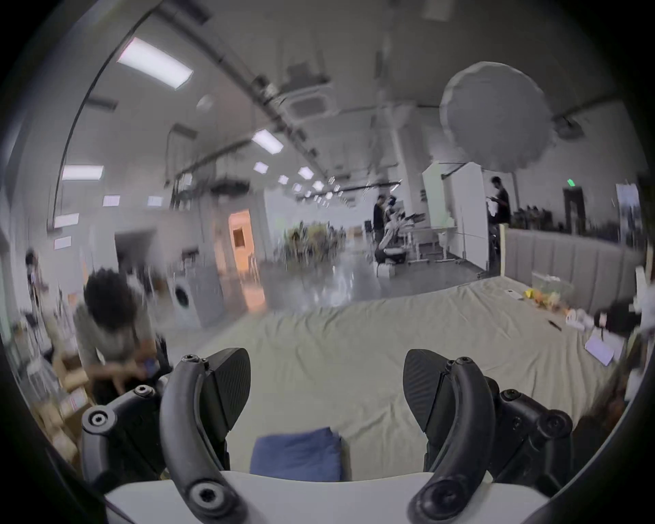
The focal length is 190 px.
Input: From this vantage point, how far off is the point at (x=359, y=182)? Tell me briefly.
Output: Maybe 22.9 feet.
Input: From this vantage point, how far off is the point at (x=380, y=165)? Tell me briefly.
Output: Maybe 21.7 feet.
Input: From this vantage point, how far off is the point at (x=161, y=210)? Tell me briefly.
Output: Maybe 17.1 feet.
Input: From this vantage point, how far off is the point at (x=274, y=334)? Tell me briefly.
Output: Maybe 3.4 feet.
